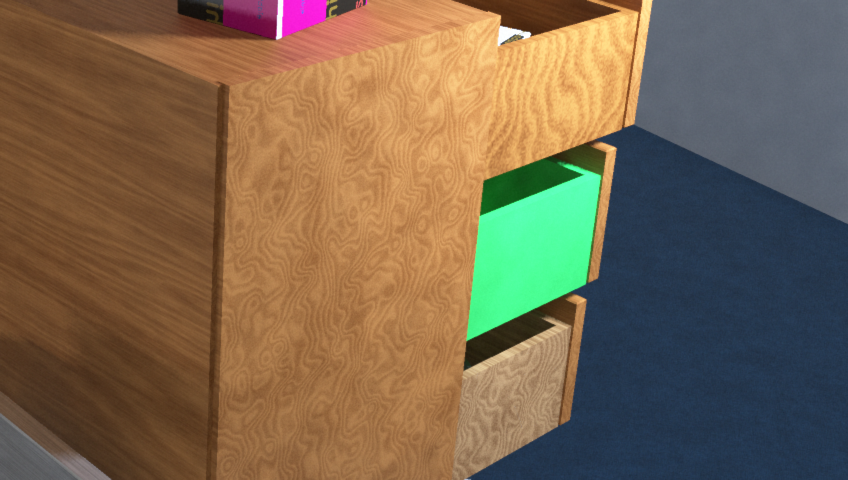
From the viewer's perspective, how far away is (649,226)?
386.8 centimetres

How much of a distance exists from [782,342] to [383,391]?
2.518 meters

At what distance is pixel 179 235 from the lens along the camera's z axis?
0.844m

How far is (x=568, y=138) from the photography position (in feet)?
3.509

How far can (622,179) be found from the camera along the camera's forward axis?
13.550 feet

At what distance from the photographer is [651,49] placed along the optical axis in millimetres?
4402

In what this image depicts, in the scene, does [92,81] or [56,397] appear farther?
[56,397]

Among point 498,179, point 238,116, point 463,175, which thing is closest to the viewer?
point 238,116

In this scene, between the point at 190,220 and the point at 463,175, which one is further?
the point at 463,175

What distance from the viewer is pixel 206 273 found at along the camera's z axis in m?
0.837

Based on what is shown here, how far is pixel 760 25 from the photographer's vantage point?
4080 mm

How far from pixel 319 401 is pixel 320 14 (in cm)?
22.5

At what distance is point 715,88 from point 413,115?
3.442m

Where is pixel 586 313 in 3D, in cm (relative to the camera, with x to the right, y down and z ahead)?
(34.8, 15.7, 341.6)

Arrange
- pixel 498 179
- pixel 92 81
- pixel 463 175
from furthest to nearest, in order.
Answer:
pixel 498 179 > pixel 463 175 > pixel 92 81

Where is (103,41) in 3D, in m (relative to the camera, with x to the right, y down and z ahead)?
(-0.170, -0.105, 0.843)

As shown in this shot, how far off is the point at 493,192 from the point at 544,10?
0.142 meters

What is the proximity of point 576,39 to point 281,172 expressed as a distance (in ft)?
0.915

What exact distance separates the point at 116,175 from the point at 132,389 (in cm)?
12.9

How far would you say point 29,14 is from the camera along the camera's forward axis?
882 millimetres

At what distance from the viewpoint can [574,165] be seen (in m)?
1.131

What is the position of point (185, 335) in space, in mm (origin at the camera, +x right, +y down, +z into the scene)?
(-129, 52, 864)

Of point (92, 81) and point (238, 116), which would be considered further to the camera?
point (92, 81)
